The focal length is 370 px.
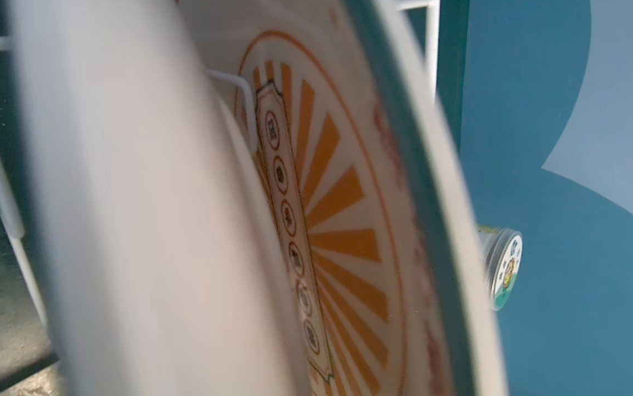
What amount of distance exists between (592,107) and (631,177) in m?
0.082

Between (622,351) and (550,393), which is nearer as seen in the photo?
(622,351)

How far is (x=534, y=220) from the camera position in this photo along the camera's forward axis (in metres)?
0.521

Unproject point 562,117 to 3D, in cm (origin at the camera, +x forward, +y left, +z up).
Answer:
(46.6, -27.5, 8.3)

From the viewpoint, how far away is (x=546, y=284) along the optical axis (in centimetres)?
53.9

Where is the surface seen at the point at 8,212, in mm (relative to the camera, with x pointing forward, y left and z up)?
(140, 129, -6)

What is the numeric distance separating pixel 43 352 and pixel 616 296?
59.6 centimetres

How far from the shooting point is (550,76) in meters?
0.459

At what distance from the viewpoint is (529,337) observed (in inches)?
22.81

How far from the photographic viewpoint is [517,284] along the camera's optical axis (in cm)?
56.6

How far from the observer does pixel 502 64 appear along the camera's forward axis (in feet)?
1.580

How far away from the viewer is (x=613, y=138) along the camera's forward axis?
0.446 metres

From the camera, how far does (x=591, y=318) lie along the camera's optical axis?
520mm

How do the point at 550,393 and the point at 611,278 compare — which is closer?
the point at 611,278

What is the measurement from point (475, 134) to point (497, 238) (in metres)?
0.161

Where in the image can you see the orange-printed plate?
[347,207]

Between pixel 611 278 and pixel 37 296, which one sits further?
pixel 611 278

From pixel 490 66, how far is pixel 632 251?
0.836ft
